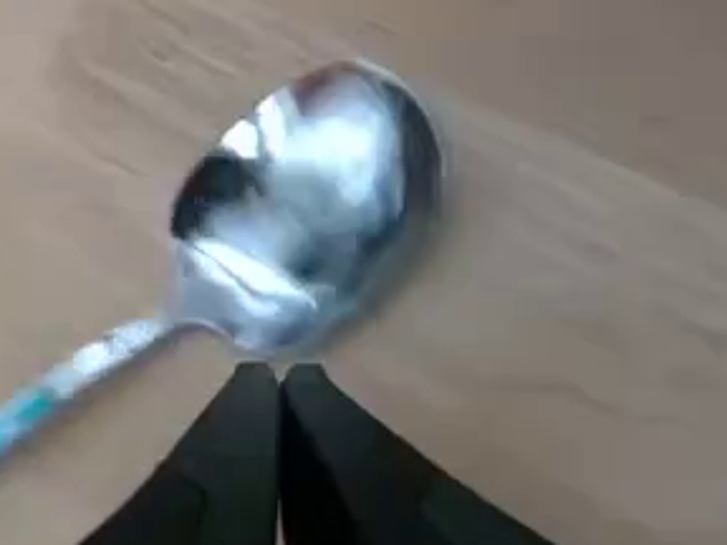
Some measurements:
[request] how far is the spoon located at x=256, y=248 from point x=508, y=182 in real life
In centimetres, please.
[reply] 4.3 cm
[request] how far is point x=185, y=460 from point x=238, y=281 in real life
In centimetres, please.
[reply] 6.4 cm
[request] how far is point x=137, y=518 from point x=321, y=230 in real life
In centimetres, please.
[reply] 7.7 cm
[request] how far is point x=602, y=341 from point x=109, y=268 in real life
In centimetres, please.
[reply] 8.6 cm
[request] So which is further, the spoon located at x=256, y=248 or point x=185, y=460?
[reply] the spoon located at x=256, y=248
